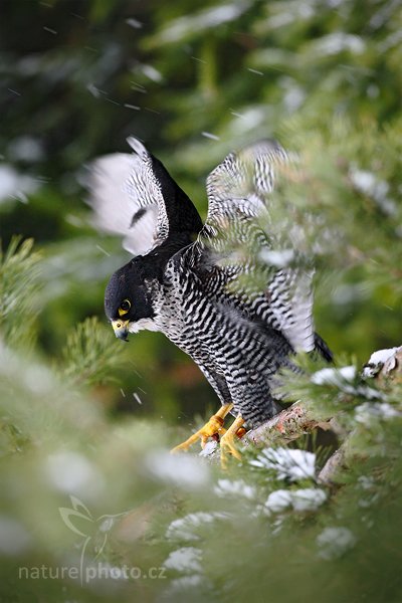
depth check: the peregrine falcon at column 206, row 278 beyond the spot at column 331, row 250? True or false? -> True.
depth check: the wooden branch at column 276, row 430 beyond the spot at column 285, row 326? True or false? -> False.
depth check: the spot at column 96, row 336 beyond the spot at column 313, row 66? True or false? -> False.
Straight-line distance, the peregrine falcon at column 206, row 278 to the spot at column 331, row 250? -> 0.78 m.
